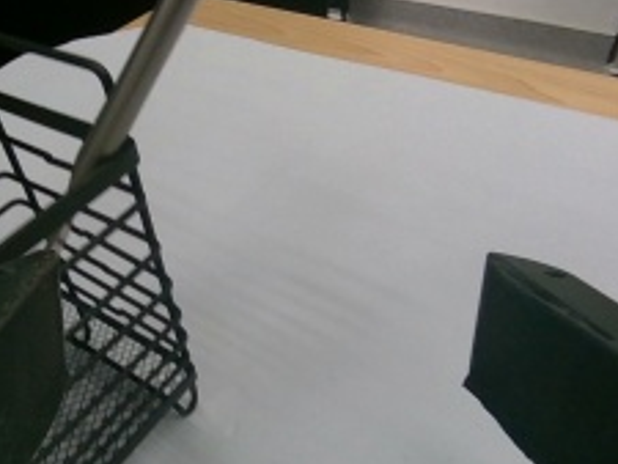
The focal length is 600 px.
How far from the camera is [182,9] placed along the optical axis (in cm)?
12.6

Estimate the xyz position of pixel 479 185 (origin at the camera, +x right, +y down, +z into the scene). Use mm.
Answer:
(88, -24, 335)

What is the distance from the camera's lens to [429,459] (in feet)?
0.72

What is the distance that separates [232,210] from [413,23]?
1699 millimetres

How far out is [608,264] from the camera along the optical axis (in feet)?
0.95

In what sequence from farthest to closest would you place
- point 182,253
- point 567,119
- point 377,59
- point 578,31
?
point 578,31 > point 377,59 > point 567,119 > point 182,253

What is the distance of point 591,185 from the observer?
13.04 inches

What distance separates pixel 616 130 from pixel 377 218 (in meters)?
0.15

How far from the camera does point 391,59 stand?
1.577 feet

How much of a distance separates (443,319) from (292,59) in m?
0.26

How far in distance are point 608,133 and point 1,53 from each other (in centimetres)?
120.8

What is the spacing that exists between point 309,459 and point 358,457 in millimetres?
18

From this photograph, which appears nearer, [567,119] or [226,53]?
[567,119]

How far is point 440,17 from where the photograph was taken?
1867mm

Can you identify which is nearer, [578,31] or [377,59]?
[377,59]

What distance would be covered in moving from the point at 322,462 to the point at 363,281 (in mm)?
92

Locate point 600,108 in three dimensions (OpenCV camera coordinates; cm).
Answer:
(18.3, -7.9, 41.9)

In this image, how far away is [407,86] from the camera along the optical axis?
1.351ft

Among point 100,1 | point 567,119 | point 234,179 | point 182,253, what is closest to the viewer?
point 182,253

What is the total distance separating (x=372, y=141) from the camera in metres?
0.37

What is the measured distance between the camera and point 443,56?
1.571 ft

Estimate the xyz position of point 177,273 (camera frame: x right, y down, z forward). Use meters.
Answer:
(-0.066, 0.021, 0.290)

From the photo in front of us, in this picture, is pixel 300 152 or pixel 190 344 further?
pixel 300 152
